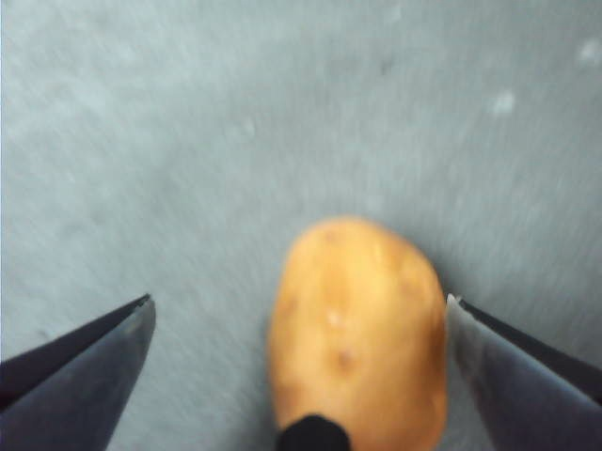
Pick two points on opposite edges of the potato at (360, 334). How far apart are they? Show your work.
True size ≈ 5.9 cm
Edges: (269, 334), (444, 334)
Apparent size = 444 - 269 = 175 px
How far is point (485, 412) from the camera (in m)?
0.113
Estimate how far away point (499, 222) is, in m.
0.204
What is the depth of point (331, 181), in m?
0.231
